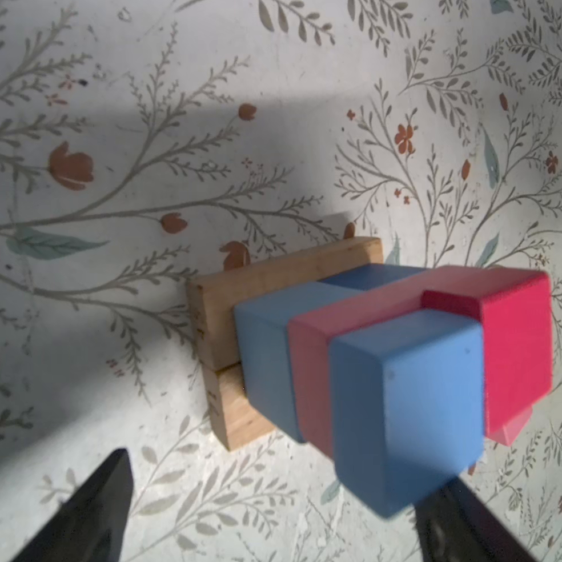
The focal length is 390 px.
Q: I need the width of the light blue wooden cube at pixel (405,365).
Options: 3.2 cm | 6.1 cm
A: 3.2 cm
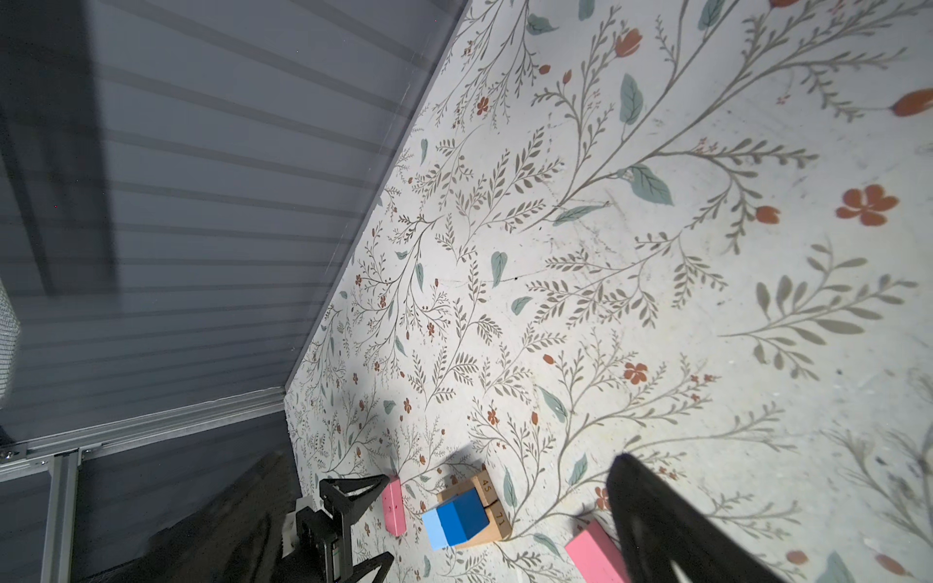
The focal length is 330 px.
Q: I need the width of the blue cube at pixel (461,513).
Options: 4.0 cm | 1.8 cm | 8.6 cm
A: 4.0 cm
